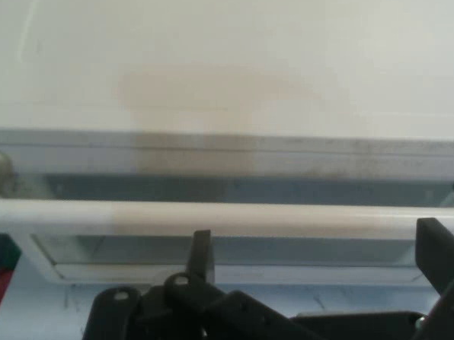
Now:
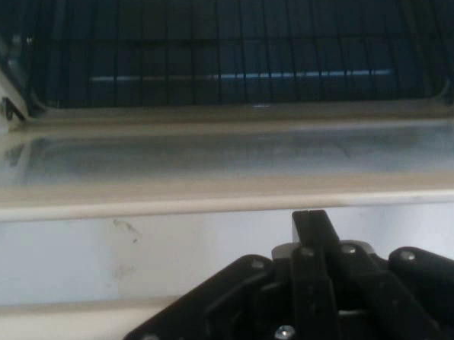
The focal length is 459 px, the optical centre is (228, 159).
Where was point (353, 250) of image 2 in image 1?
on the gripper
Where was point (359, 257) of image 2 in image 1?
on the gripper
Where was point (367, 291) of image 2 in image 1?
on the gripper
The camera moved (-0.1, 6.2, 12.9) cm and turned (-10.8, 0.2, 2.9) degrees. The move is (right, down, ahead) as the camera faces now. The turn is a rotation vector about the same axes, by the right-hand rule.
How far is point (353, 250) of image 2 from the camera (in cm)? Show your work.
Same point in image 1: it moves with the camera, so can't triangulate
Estimated depth: about 13.6 cm
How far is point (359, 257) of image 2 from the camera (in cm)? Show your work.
Same point in image 1: it moves with the camera, so can't triangulate
Estimated depth: about 13.2 cm
